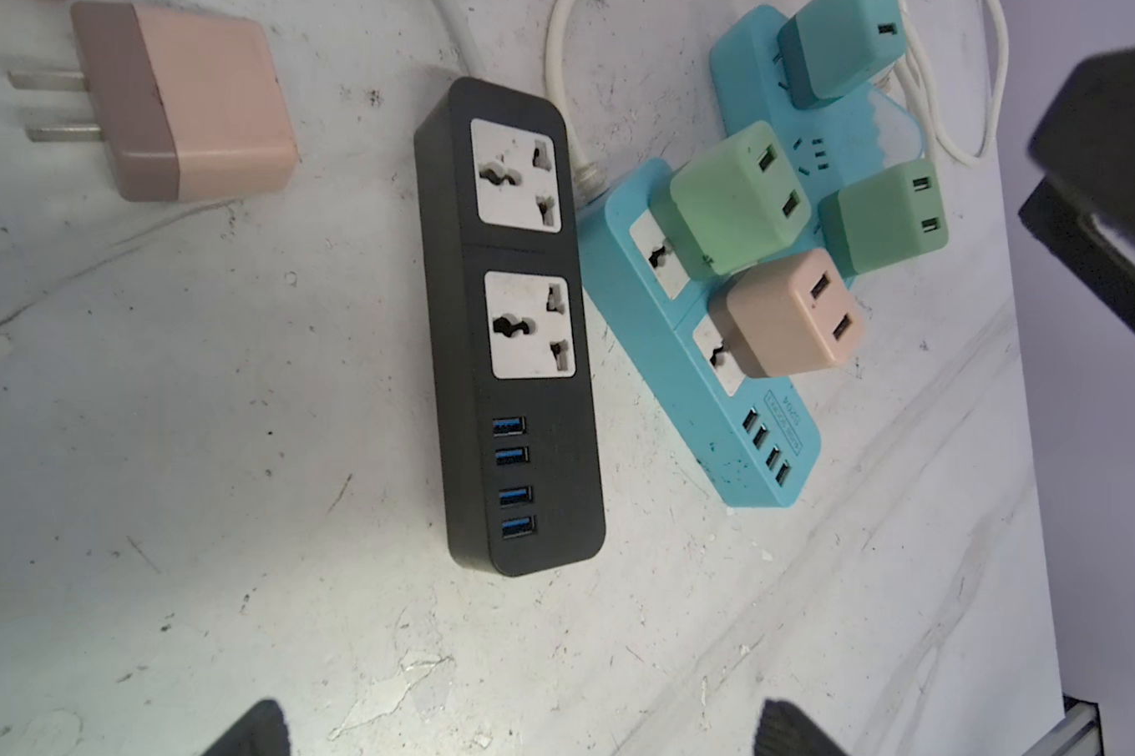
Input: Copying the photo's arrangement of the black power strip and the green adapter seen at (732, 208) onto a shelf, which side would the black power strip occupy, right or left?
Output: left
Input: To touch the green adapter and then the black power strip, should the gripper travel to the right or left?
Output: left
